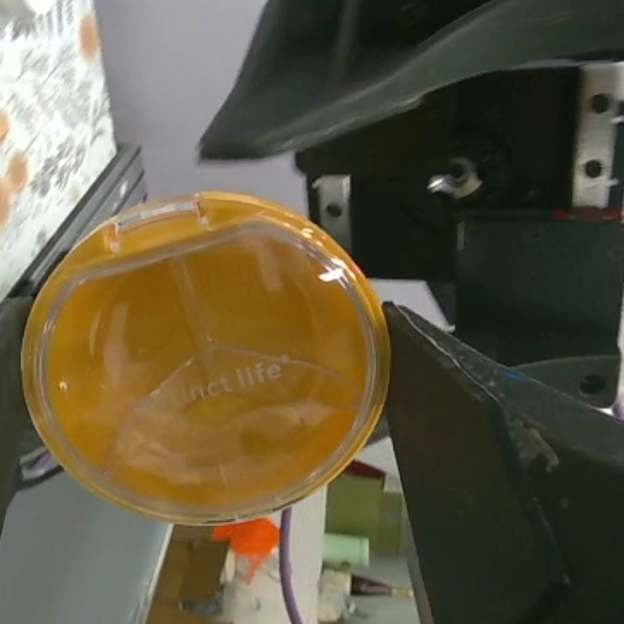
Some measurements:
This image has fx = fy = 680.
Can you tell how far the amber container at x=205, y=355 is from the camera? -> 135 mm
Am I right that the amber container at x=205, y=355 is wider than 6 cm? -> Yes
